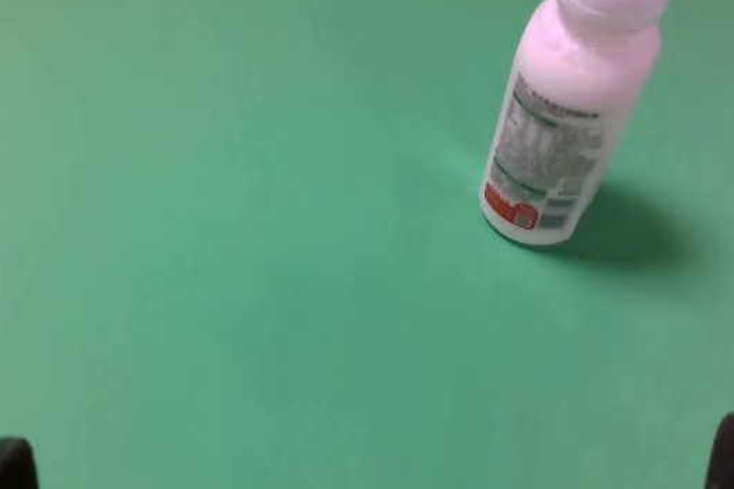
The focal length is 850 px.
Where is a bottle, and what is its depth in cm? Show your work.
Position in the image: (566, 108)
Edges: (515, 55), (632, 110)
Span in pixels = sqrt((632 - 515)^2 + (110 - 55)^2) = 129 px
Physical span ≈ 5.0 cm
Distance from the camera = focal length * physical span / span in pixels = 850 * 5.0 / 129 = 32.9 cm
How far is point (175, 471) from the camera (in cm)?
35.7
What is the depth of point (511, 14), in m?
0.51
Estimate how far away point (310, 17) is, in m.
0.50
